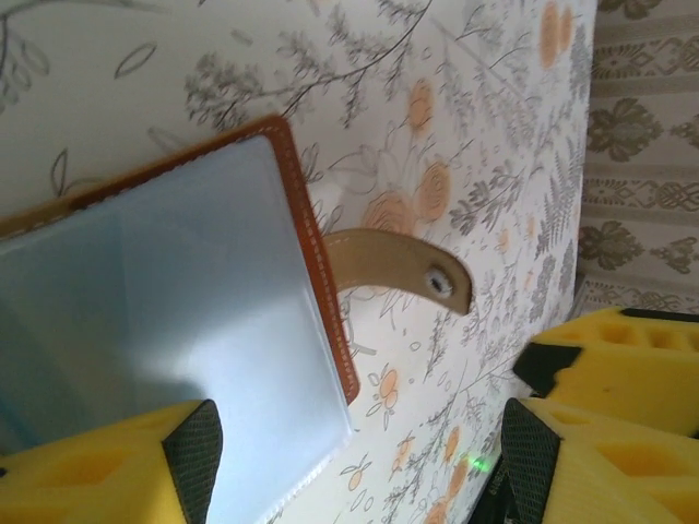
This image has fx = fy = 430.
**0.27 m — is the spot at 580,367 closer than that to the camera? Format: JSON**
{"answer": true}

**When you look at this photo, can you tell me which of the two, the blue pocket near 164,328 or the spot at 418,130, is positioned farther away from the camera that took it? Format: JSON**
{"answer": "spot at 418,130"}

**Which of the spot at 164,225 and the spot at 270,507 is the camera farther from? Format: JSON**
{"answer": "spot at 270,507"}

**Need depth of the spot at 613,158 from the camera. Use meters. Format: JSON**
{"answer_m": 0.467}

**Tell me the distance from the viewpoint to the spot at 156,302. Use meters. Format: JSON**
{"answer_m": 0.091}

